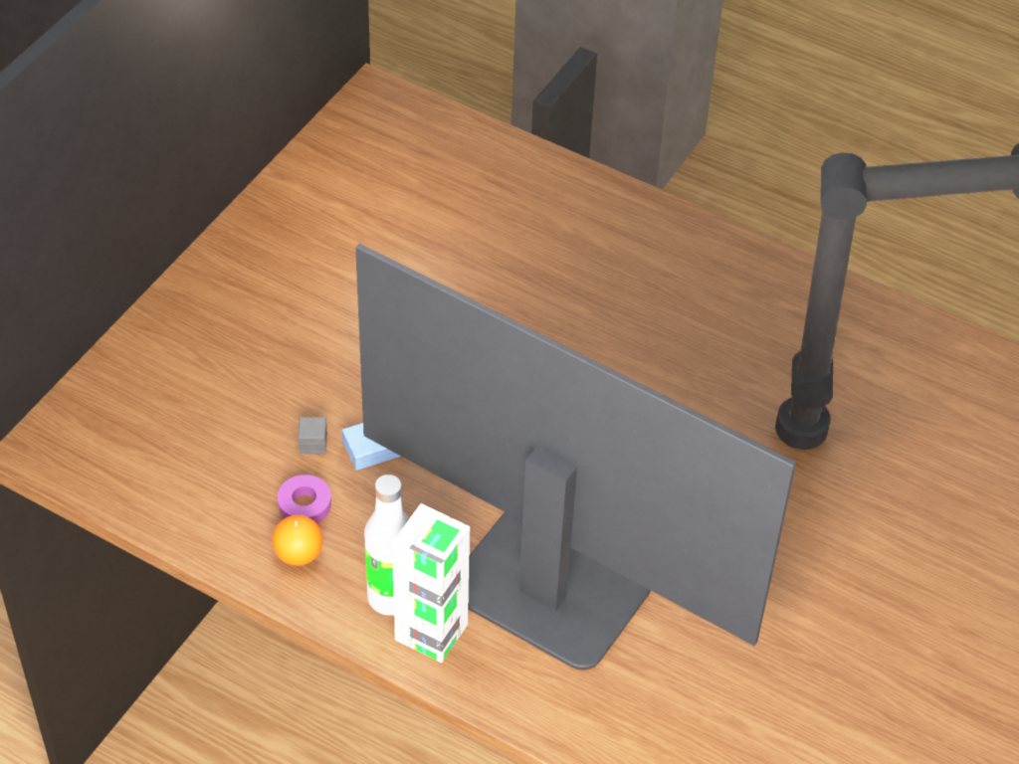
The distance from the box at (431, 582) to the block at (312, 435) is 1.2 feet.
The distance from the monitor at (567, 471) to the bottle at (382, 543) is 0.8 feet.
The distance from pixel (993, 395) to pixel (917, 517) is 0.8 feet.
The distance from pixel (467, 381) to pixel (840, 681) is 2.0 feet.
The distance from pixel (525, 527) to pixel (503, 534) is 0.5 feet.
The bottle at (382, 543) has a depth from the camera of 8.3 feet.
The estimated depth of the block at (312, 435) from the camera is 9.1 feet.
